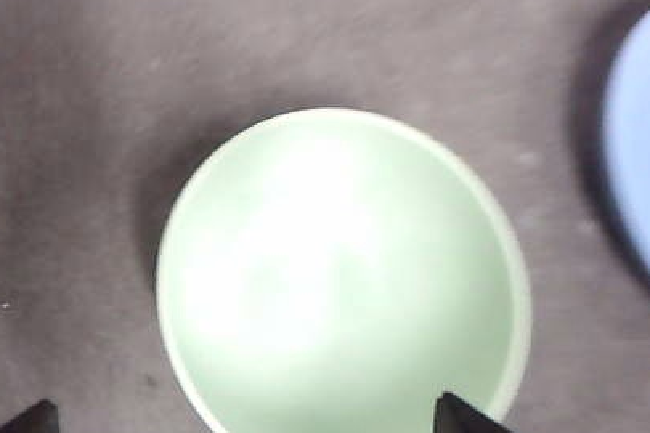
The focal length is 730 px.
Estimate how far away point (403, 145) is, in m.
0.280
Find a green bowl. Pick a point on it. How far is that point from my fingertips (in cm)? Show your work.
Where the fingertips would meet: at (255, 418), depth ≈ 12.3 cm
Green bowl: at (342, 273), depth ≈ 30.8 cm
Ahead = object depth − fingertip depth = 30.8 − 12.3 = 18.5 cm
Right of the fingertips ≈ 3.8 cm
Down from the fingertips ≈ -1.7 cm
Total distance = √(ahead² + right² + down²) = √(18.5² + 3.8² + (-1.7)²) = 19.0 cm
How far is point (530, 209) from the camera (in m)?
0.345
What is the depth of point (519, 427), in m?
0.322
